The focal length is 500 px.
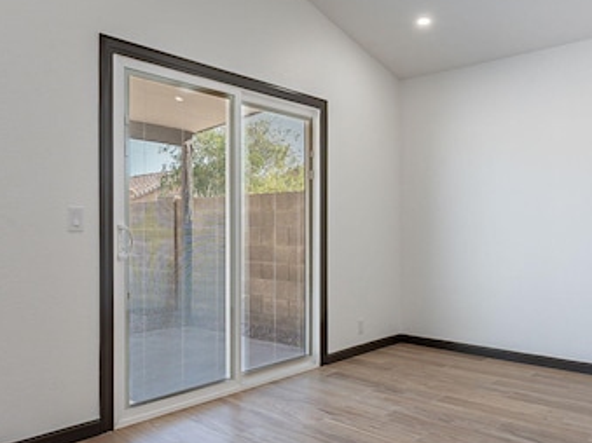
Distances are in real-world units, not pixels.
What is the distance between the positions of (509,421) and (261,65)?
2.83 m

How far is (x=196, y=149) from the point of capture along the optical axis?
10.8 ft

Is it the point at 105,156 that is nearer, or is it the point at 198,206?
the point at 105,156

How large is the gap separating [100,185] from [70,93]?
51cm

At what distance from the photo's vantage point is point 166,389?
306cm

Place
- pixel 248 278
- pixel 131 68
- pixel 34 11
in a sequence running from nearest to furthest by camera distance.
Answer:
pixel 34 11, pixel 131 68, pixel 248 278

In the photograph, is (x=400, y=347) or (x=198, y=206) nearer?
(x=198, y=206)

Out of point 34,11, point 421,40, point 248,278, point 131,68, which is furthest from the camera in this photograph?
point 421,40

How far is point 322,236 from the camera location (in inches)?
165

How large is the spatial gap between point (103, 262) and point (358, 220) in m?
2.53

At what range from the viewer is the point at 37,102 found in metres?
2.44

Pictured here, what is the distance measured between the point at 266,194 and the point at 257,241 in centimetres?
37

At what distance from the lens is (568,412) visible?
327 centimetres

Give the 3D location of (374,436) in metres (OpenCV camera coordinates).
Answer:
(0.41, 1.17, 2.76)

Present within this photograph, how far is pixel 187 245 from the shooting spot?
323 cm

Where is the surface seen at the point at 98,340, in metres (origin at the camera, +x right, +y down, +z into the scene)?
(-1.09, 0.66, 2.66)

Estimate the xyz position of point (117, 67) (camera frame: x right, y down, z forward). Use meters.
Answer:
(-1.02, -0.88, 2.80)

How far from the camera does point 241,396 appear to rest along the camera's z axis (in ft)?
11.0

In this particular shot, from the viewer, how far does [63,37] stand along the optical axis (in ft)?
8.39

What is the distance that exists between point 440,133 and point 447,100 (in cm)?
31

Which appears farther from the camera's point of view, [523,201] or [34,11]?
[523,201]

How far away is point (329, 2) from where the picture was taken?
4.10 metres

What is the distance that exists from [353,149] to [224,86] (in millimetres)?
1561
